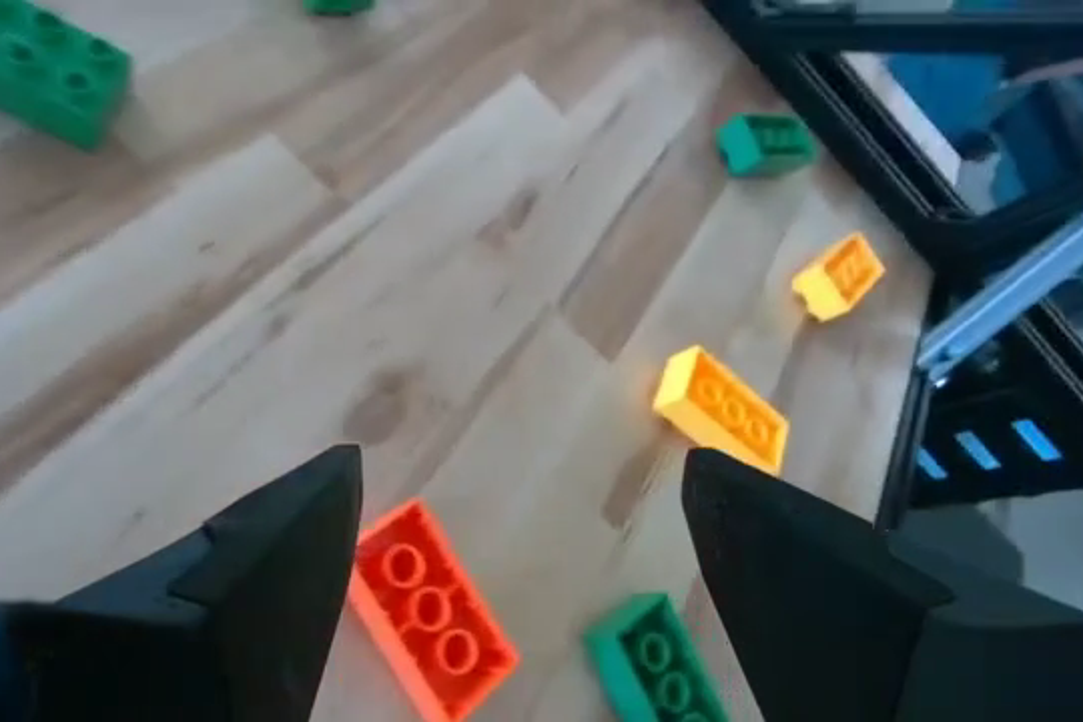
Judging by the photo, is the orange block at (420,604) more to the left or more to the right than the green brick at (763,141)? left
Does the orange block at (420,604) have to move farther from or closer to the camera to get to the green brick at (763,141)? farther
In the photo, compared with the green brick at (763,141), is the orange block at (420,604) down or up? down
